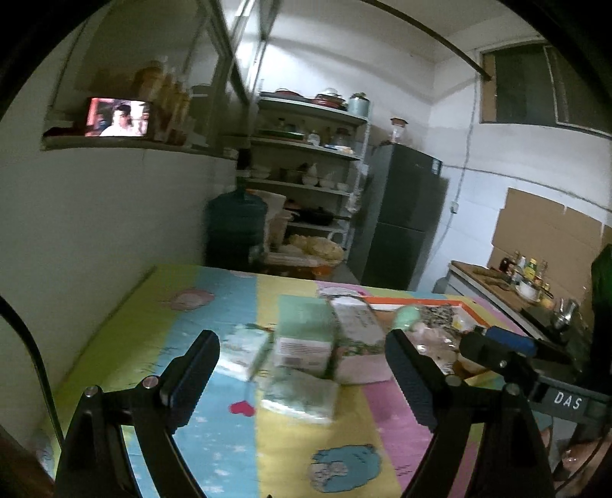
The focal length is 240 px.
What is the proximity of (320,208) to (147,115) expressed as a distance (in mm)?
2003

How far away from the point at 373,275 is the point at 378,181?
0.88 m

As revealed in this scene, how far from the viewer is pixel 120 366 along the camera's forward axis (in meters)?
0.20

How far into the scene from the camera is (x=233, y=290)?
428mm

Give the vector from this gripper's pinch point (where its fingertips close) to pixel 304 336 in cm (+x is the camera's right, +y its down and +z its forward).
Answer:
(0.1, 4.0, 11.6)

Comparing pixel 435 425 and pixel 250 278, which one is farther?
pixel 250 278

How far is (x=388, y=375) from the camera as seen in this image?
0.878 ft

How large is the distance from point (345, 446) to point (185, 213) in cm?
71.1

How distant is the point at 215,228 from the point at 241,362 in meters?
0.85

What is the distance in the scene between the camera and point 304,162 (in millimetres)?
2062

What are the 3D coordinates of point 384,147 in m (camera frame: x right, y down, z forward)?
(0.725, -1.085, 1.838)

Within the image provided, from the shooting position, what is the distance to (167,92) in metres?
0.32

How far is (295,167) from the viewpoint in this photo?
2070mm

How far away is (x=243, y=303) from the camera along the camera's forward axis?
396 millimetres

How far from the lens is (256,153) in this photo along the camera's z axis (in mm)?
1965

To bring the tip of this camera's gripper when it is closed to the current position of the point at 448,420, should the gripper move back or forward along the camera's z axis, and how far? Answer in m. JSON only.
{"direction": "back", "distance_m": 0.078}

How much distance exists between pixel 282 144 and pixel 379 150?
2.982 ft

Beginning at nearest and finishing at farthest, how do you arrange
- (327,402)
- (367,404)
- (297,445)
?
(297,445), (327,402), (367,404)

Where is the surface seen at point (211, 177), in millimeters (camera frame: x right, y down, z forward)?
(-398, -386, 907)

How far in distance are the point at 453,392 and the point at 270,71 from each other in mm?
2631

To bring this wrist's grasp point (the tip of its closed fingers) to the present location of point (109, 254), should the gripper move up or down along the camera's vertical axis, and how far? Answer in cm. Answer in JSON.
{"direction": "up", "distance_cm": 5.5}

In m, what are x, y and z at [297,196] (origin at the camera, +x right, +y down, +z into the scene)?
(-0.067, -0.675, 2.177)

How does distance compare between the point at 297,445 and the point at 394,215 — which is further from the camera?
the point at 394,215

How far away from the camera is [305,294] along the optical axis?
466 mm

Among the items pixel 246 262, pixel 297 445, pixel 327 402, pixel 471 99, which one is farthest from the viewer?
pixel 471 99

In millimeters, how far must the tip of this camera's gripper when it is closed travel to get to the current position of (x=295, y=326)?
133

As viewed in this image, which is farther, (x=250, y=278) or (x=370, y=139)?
(x=370, y=139)
